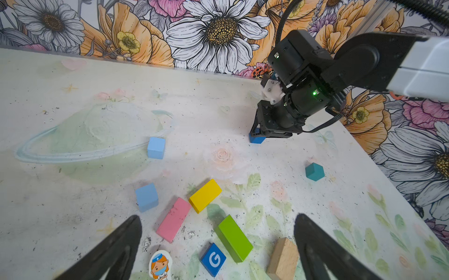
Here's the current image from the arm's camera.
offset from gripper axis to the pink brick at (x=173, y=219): left: 0.07 m; down: 0.15 m
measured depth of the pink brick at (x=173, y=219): 0.26 m
